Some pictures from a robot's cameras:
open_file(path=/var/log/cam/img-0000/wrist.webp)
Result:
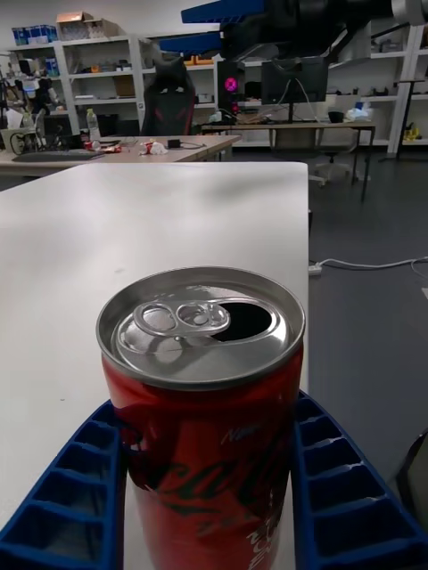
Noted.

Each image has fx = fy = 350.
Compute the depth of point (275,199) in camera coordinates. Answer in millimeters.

555

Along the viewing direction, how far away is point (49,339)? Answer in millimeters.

257

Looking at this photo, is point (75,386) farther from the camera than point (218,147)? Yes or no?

No

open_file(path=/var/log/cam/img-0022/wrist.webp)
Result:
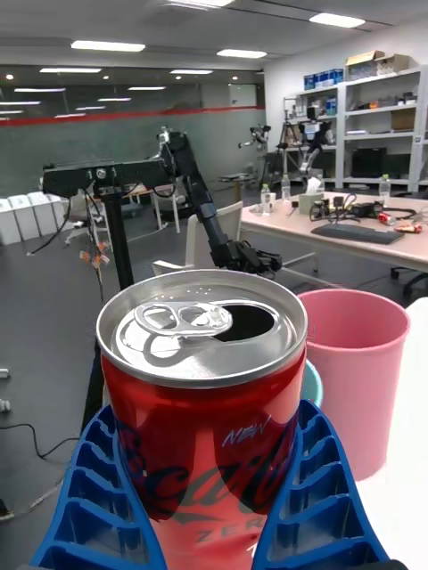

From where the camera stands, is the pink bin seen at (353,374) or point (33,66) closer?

pink bin seen at (353,374)

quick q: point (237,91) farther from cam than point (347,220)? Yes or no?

Yes

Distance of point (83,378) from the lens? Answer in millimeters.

2196

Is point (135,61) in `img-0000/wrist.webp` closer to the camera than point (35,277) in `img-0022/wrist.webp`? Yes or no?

No

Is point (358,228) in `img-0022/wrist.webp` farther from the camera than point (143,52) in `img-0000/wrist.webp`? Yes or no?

No

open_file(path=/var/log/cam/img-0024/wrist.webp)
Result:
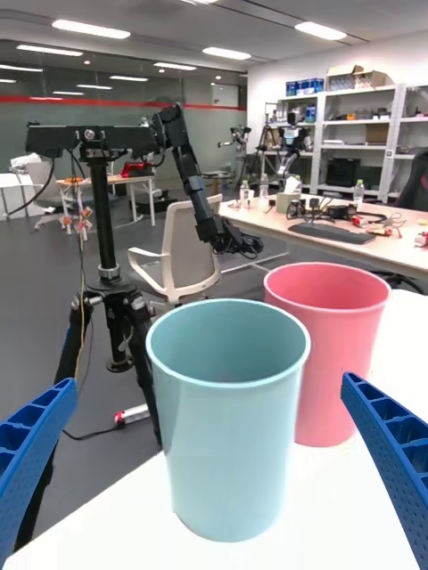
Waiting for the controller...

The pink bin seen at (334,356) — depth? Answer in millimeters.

423

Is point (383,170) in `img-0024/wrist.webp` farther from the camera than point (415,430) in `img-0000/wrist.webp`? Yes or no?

Yes

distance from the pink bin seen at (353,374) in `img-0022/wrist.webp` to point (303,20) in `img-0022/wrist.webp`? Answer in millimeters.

6657

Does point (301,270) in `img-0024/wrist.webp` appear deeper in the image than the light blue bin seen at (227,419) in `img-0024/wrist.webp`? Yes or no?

Yes

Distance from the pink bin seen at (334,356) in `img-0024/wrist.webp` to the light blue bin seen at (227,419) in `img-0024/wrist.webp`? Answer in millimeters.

186

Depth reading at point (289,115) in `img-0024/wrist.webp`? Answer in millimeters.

5511

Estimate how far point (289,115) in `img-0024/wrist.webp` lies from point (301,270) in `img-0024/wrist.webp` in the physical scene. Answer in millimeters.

5755

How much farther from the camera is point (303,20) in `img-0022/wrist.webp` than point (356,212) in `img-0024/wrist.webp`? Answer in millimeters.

3229

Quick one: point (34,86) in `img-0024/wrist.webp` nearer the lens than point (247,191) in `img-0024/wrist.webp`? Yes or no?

No

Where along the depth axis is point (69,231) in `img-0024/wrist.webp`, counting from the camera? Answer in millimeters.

4993

